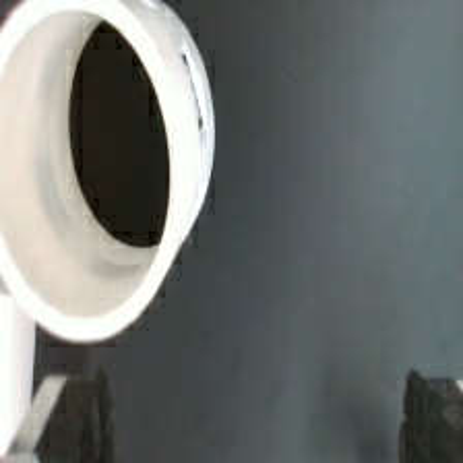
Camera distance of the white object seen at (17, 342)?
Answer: 200 mm
